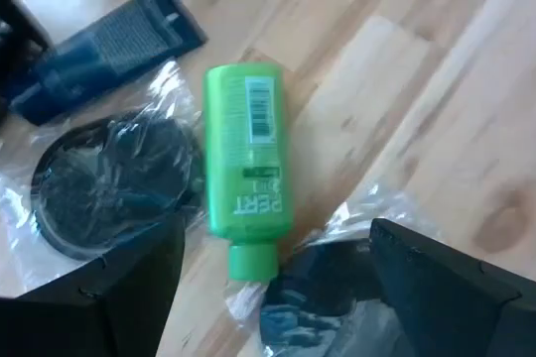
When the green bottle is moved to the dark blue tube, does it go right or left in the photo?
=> left
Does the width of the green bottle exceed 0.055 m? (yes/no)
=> no
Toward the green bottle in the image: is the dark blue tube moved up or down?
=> down
